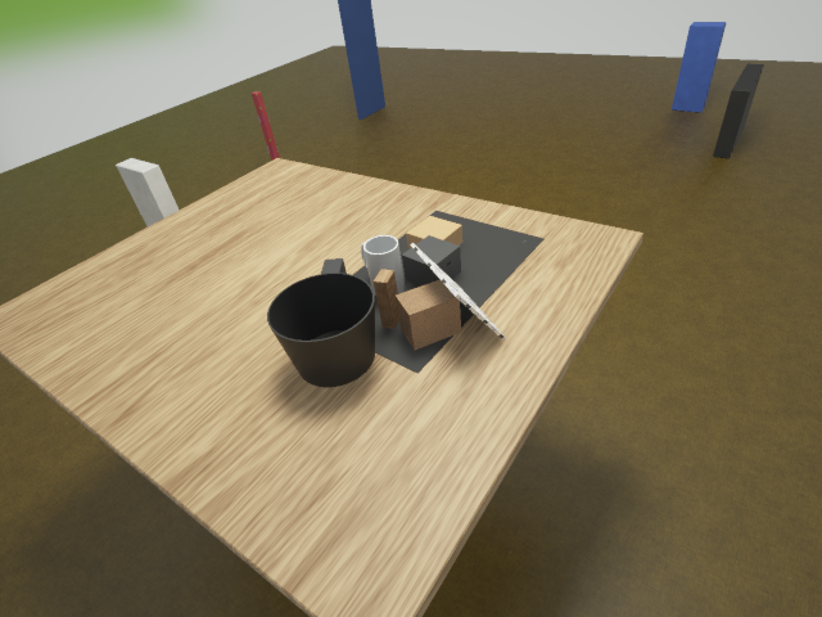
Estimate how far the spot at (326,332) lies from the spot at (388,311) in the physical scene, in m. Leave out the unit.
0.124
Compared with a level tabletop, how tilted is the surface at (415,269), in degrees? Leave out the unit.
90
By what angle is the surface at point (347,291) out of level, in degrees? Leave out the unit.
82
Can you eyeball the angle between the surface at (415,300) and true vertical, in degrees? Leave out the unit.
90
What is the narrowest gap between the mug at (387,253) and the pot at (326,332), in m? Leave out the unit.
0.086
